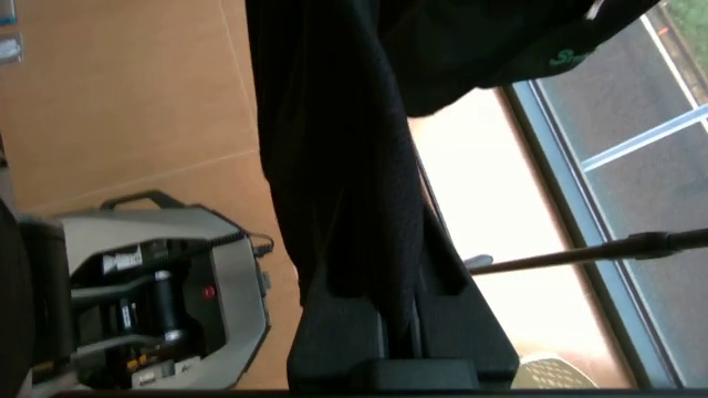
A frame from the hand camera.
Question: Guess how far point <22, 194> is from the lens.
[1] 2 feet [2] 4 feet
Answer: [2]

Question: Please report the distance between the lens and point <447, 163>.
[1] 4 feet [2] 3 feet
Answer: [1]

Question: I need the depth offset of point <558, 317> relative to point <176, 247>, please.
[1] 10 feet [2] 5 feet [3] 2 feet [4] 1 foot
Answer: [4]

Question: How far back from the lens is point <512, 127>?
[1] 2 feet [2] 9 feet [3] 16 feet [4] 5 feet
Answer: [4]

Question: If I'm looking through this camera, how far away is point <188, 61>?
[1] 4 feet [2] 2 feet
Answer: [1]

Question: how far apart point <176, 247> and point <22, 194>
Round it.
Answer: 2 feet

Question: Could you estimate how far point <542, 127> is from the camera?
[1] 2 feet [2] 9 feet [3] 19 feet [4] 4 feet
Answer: [4]

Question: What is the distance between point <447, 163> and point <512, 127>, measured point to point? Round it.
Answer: 1 foot

